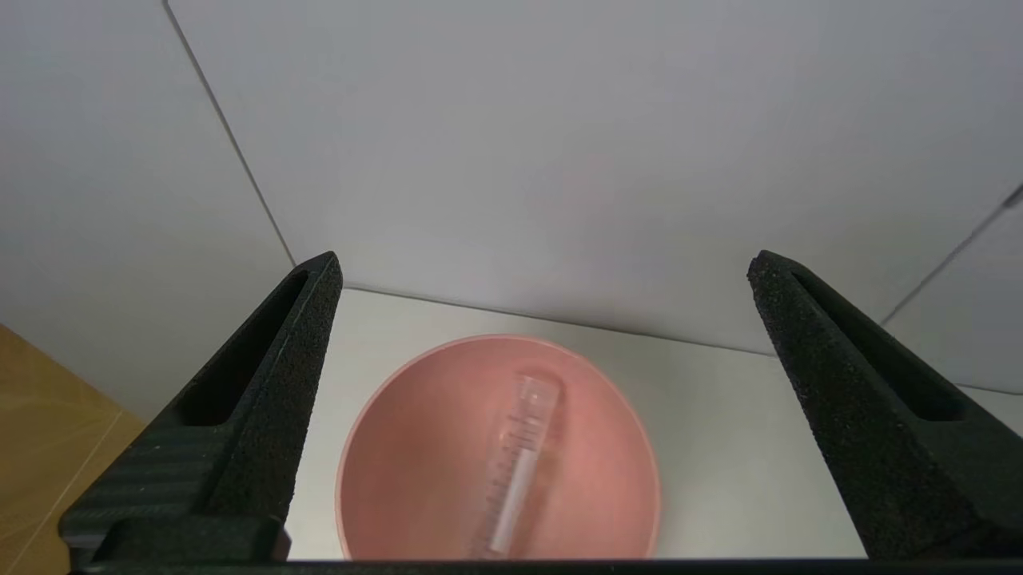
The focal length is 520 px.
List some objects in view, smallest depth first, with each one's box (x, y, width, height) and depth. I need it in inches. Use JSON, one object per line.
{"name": "pink plate", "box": [336, 335, 324, 225], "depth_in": 11.3}
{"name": "clear plastic tube", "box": [469, 375, 92, 184], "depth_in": 11.4}

